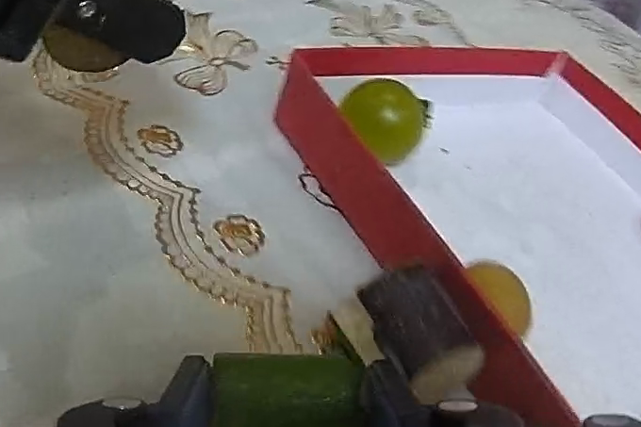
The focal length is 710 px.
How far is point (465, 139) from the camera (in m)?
0.325
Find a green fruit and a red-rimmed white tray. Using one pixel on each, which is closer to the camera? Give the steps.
Green fruit: pixel (389, 117), depth ≈ 26.9 cm
Red-rimmed white tray: pixel (541, 172), depth ≈ 32.1 cm
Compare the depths: 26.9 < 32.1
Closer to the camera: green fruit
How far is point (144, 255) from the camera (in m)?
0.220
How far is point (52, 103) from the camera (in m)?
0.263
